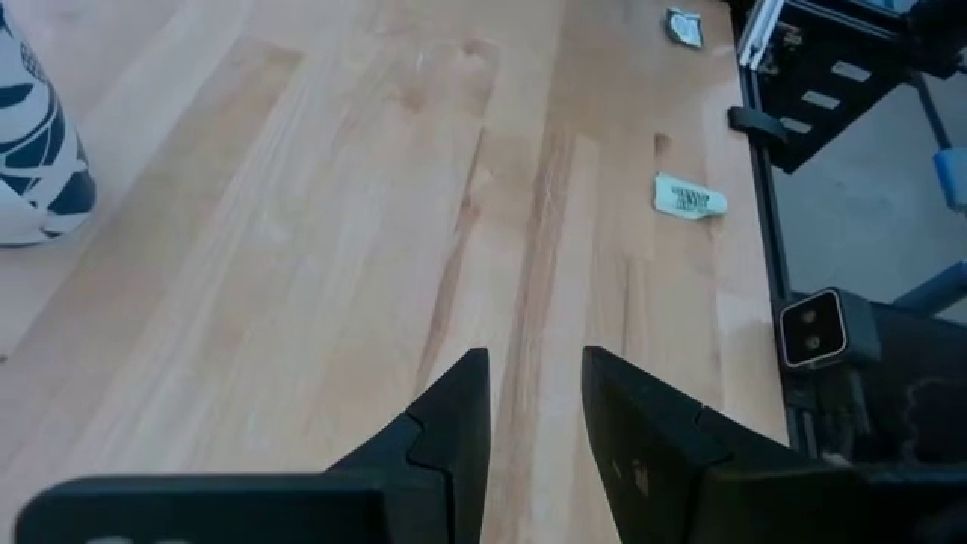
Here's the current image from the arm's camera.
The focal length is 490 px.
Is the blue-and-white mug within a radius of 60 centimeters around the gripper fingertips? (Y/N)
Y

